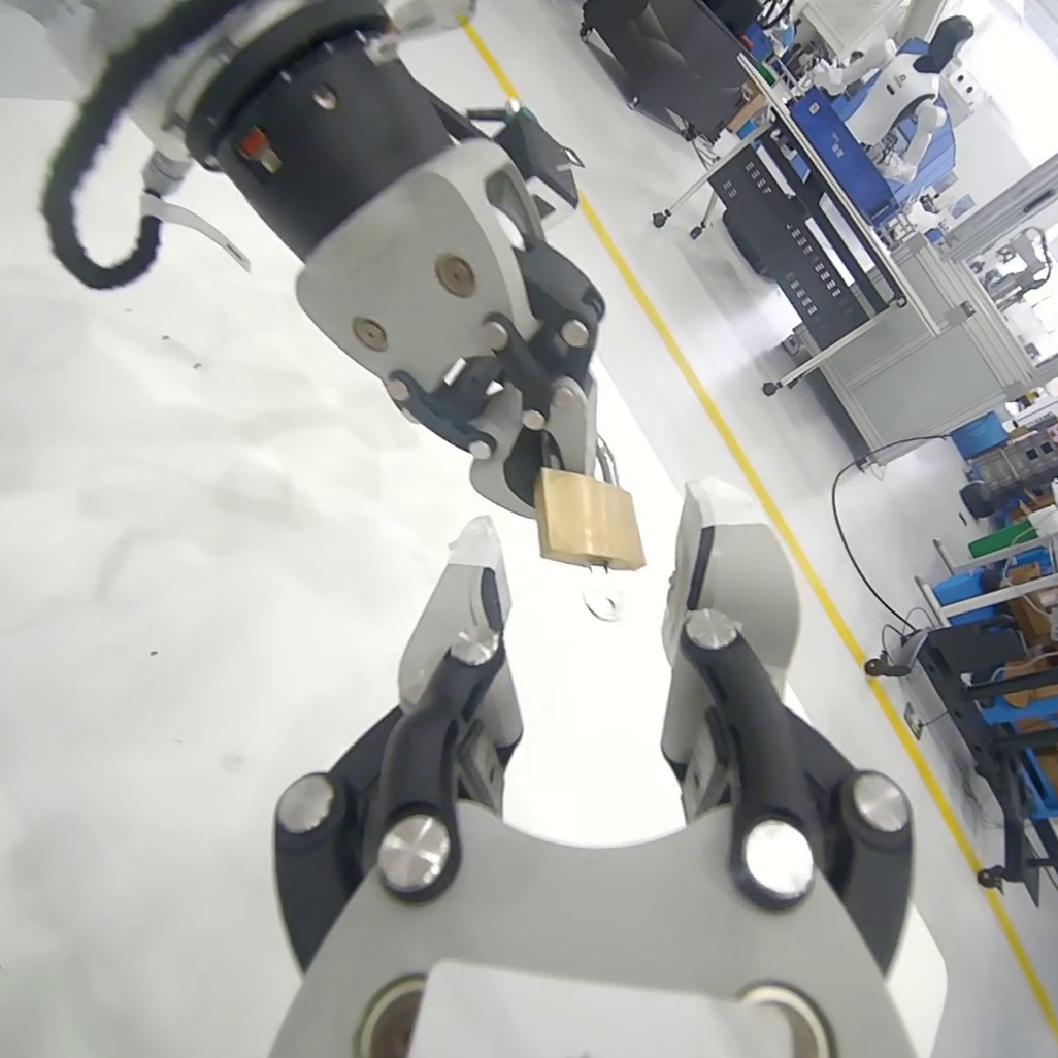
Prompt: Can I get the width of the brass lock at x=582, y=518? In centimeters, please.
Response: 4 centimeters

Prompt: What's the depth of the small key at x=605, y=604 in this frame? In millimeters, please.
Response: 382 millimeters

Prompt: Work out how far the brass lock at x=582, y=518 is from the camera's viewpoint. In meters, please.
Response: 0.16 meters

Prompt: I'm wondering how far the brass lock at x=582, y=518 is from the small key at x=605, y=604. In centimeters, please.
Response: 23 centimeters

